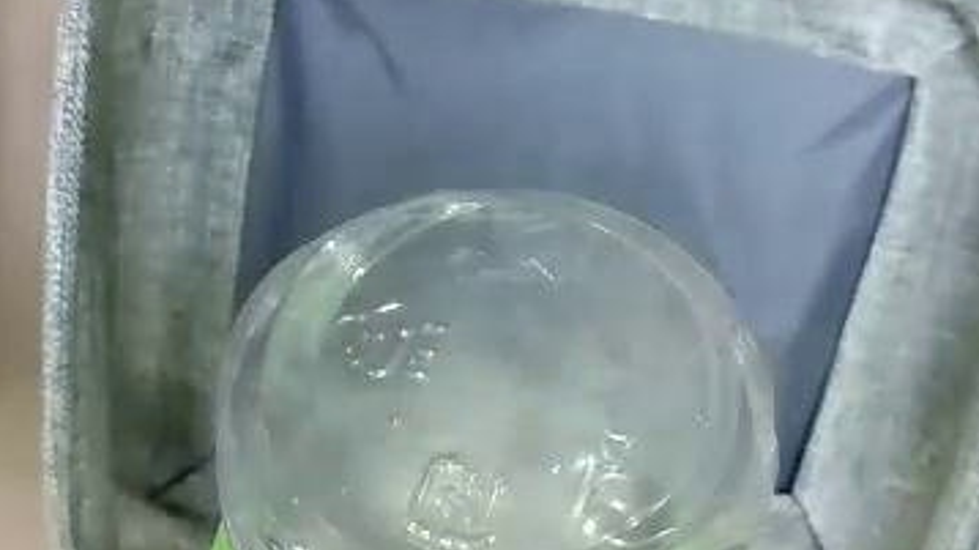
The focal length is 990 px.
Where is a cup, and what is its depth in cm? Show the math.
Location: (493, 441)
Edge pixels: (229, 541), (762, 532)
Apparent span = sqrt((762 - 229)**2 + (541 - 532)**2) = 533 px
True span ~ 5.9 cm
Depth = focal length * true span / apparent span = 990 * 5.9 / 533 = 11.0 cm
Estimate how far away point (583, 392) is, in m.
0.109
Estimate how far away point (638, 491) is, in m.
0.103
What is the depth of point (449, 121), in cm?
29.5
